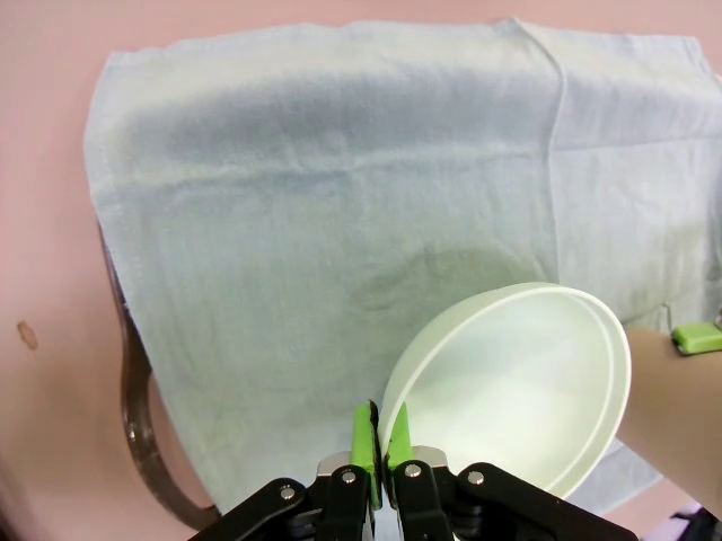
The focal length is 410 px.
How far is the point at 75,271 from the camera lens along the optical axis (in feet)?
0.48

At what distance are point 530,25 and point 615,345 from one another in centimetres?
17.2

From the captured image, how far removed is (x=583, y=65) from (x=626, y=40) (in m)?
0.08

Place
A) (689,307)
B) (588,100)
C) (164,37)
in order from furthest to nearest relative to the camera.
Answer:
1. (689,307)
2. (588,100)
3. (164,37)

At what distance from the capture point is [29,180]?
131mm

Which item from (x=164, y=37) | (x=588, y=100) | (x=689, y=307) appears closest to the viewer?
(x=164, y=37)

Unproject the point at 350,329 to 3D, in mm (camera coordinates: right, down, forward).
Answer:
(-1, 22, 180)

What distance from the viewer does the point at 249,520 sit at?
8.0 centimetres

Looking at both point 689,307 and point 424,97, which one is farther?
point 689,307

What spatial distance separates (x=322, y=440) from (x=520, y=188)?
0.16m

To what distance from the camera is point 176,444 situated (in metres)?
0.17

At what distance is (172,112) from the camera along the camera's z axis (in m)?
0.14

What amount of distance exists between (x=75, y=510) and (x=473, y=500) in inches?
8.66

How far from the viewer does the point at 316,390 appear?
18.2 cm

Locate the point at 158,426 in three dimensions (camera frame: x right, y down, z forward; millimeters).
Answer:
(-93, 70, 171)

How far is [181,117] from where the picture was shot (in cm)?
14.1

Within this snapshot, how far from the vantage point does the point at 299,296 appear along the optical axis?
172mm

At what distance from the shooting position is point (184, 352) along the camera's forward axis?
16.4cm

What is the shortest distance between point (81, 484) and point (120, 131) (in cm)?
18.0

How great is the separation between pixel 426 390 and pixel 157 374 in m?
0.12

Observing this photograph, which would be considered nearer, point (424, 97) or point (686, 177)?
point (424, 97)

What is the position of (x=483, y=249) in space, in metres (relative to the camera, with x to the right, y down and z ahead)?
(0.062, -0.014, 0.189)

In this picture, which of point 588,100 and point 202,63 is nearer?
point 202,63
